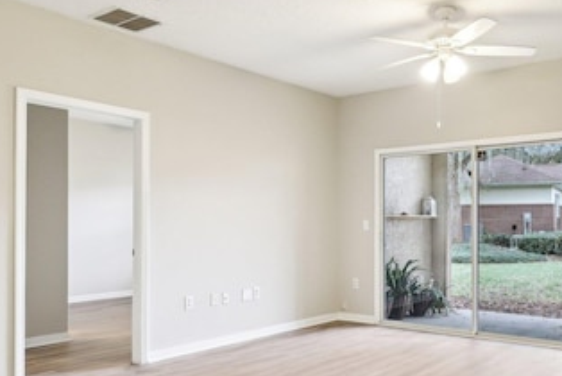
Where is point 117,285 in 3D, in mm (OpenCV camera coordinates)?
(-2637, 1656, 9706)

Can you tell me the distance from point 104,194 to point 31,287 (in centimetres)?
385

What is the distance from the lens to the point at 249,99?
19.6 feet

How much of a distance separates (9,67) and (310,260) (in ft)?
11.6

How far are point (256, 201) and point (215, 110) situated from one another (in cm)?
104

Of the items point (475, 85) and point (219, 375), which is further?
point (475, 85)

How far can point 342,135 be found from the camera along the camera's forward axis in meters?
6.87

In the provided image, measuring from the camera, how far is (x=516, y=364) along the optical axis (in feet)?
14.0

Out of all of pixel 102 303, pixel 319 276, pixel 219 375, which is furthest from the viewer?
pixel 102 303

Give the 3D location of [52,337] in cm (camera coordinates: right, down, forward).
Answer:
(-228, 156, 610)

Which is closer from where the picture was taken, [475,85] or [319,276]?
[475,85]

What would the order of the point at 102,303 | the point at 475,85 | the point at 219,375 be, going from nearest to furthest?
the point at 219,375
the point at 475,85
the point at 102,303

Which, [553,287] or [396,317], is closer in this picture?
[553,287]

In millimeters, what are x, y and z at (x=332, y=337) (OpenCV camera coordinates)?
(556, 1589, 5675)

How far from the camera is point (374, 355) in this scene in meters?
4.84

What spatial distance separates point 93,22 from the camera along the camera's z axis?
478 cm

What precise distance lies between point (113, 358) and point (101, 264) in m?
4.51

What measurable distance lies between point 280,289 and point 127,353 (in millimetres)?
1633

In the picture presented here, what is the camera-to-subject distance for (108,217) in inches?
382

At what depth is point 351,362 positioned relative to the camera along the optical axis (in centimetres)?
463

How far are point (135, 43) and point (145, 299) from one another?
223 centimetres

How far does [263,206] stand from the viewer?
6.03 metres

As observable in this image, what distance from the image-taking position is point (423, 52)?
5.06 metres
